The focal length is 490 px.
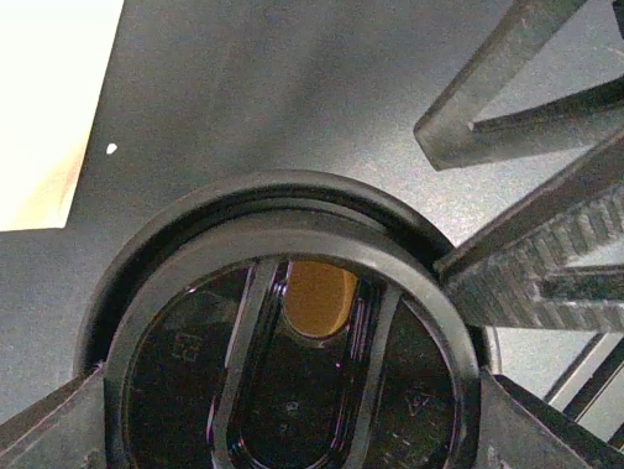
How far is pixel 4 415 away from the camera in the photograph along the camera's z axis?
197 mm

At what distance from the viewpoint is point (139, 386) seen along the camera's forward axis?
8.6cm

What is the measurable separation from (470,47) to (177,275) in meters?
0.19

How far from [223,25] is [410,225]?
14.1 cm

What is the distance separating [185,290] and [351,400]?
0.124ft

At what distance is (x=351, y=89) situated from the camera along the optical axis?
209 millimetres

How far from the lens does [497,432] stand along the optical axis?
0.232 ft

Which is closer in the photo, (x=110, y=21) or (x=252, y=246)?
(x=252, y=246)

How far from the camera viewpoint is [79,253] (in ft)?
0.64

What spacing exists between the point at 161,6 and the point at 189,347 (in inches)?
6.28

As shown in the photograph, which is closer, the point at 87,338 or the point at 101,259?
the point at 87,338

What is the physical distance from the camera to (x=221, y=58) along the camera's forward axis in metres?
0.20

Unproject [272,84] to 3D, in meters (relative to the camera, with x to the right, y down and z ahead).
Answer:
(-0.017, -0.063, 0.203)

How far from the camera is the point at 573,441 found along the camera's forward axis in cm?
6.5

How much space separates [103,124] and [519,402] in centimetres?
18.0

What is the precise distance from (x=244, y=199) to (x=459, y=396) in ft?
0.18

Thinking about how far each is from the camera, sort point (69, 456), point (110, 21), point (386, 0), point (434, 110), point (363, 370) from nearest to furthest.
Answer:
1. point (69, 456)
2. point (363, 370)
3. point (434, 110)
4. point (110, 21)
5. point (386, 0)

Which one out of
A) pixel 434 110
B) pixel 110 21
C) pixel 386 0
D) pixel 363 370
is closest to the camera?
pixel 363 370

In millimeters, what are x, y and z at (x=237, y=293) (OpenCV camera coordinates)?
(-13, 11, 88)

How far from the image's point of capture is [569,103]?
0.14 m

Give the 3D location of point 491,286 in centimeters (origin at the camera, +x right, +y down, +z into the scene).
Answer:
(3.3, 1.0, 9.0)

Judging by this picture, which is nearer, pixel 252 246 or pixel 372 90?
pixel 252 246

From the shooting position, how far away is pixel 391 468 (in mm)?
92
